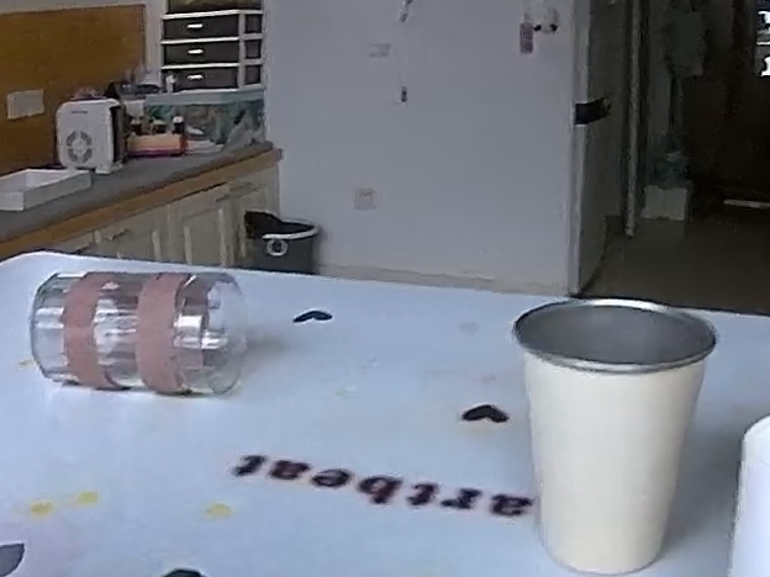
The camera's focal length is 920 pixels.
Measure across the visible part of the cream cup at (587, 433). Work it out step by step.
True size ≈ 11.4 cm
Opposite edges: (555, 559), (623, 300)
Apparent size = √((623 - 555)² + (559 - 300)²) = 268 px
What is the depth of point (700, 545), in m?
0.399
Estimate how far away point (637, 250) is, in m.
3.751
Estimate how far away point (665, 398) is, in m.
0.343
